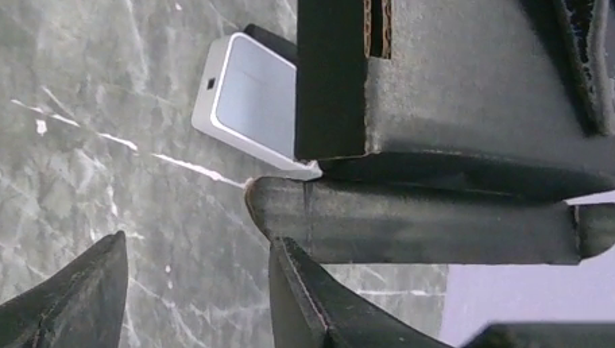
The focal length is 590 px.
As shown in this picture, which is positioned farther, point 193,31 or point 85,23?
point 193,31

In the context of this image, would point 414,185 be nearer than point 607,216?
Yes

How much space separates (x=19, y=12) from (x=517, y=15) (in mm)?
254

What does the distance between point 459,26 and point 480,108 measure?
24 millimetres

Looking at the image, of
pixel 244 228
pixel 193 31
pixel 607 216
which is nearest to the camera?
pixel 607 216

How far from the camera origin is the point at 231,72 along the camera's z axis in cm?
38.8

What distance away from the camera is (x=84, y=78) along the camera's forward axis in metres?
0.33

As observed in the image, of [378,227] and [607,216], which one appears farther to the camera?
[607,216]

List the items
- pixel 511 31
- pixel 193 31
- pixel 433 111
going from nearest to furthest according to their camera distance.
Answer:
1. pixel 433 111
2. pixel 511 31
3. pixel 193 31

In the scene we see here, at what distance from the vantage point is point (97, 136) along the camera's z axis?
0.34 meters

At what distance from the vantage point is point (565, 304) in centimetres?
56.0

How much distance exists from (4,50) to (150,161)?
0.360 ft

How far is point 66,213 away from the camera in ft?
1.05

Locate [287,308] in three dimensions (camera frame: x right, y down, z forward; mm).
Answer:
(-3, 22, 96)

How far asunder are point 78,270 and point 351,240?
3.25 inches

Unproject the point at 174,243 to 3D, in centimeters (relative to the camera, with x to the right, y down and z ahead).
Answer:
(-8.8, 4.6, 37.7)

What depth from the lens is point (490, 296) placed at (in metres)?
0.60

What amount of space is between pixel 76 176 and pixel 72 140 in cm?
2.1

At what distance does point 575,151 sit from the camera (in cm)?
19.8

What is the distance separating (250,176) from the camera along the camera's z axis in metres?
0.43

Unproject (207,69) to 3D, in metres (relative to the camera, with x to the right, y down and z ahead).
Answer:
(-0.069, -0.072, 0.396)

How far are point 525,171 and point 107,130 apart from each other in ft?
0.80

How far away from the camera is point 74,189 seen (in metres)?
0.33
